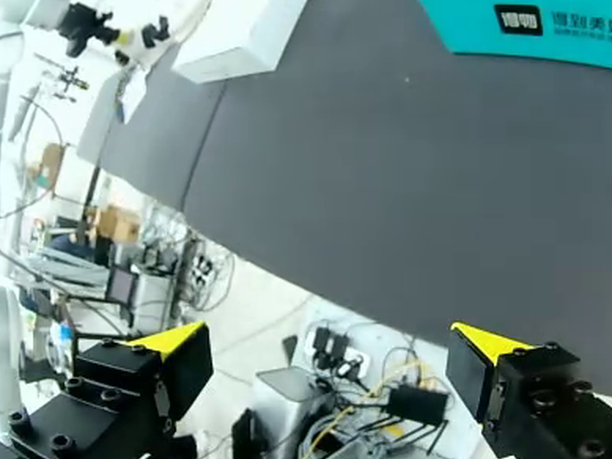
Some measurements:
<question>What is the direct line distance between pixel (99, 209) and pixel (188, 282) (metres)?</question>
<answer>around 2.55m</answer>
<question>Distance of pixel (58, 176) from the lens (metres)?</question>
<answer>around 3.48m</answer>
<question>Estimate the camera's range to pixel (239, 351). In metres, please.</question>
<answer>around 1.68m</answer>
<question>Tell me the distance from the viewpoint to pixel (110, 142). In metres, please.</question>
<answer>around 1.49m</answer>
<question>Which is the more distant of pixel (99, 209) and pixel (241, 411)?</question>
<answer>pixel (99, 209)</answer>
<question>Under 2m from the camera, pixel (452, 439)?</question>
<answer>yes</answer>
